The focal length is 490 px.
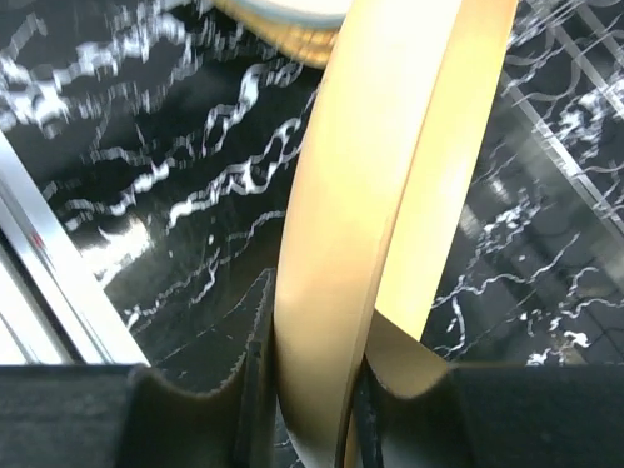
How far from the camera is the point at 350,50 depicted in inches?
3.30

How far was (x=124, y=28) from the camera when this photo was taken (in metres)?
0.385

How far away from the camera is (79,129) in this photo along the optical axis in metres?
0.359

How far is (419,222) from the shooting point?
0.213 meters

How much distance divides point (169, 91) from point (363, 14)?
32.9 cm

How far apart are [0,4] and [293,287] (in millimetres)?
409

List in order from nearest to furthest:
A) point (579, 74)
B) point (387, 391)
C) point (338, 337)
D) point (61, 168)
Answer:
point (387, 391) → point (338, 337) → point (61, 168) → point (579, 74)

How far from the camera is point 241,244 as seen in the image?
1.200 ft

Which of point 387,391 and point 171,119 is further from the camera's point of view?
point 171,119

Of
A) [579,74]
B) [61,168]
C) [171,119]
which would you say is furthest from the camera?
[579,74]

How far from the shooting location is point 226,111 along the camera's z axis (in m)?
0.388

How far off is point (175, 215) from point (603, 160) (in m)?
0.393

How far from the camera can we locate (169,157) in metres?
0.369

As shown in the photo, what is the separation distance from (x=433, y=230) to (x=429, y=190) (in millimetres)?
19

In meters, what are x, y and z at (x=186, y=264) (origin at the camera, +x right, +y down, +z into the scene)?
(-0.090, 0.022, 0.354)

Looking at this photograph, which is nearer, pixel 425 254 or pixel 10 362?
pixel 425 254

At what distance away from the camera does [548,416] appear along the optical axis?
0.032 meters

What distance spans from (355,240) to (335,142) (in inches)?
0.68

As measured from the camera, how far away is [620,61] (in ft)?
1.613

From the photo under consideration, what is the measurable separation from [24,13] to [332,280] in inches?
15.97

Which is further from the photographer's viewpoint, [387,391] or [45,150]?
[45,150]

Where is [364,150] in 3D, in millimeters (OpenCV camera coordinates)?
(9, -14, 80)

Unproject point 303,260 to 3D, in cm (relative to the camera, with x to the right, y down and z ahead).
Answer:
(-0.2, 0.5, 8.9)
